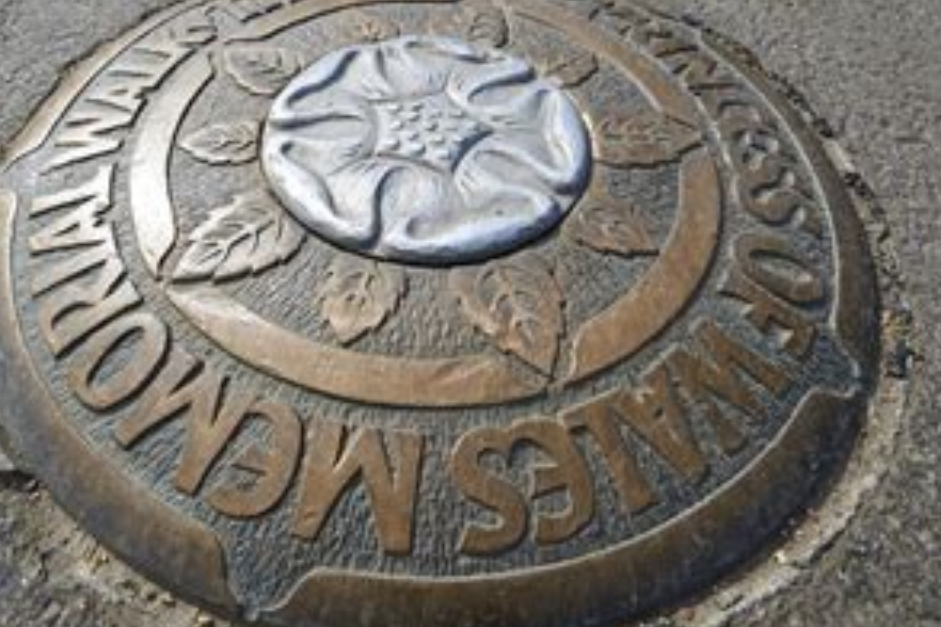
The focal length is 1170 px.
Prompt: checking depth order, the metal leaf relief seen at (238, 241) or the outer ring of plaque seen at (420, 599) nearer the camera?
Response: outer ring of plaque

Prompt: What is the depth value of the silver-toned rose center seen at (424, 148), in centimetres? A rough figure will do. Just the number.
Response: 77

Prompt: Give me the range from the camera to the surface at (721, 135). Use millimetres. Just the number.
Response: 830

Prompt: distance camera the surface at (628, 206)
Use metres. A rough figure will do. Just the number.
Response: 0.76

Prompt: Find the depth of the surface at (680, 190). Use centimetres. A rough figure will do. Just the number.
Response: 78

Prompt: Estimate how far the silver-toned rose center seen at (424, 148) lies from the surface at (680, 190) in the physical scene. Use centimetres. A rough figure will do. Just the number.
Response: 17

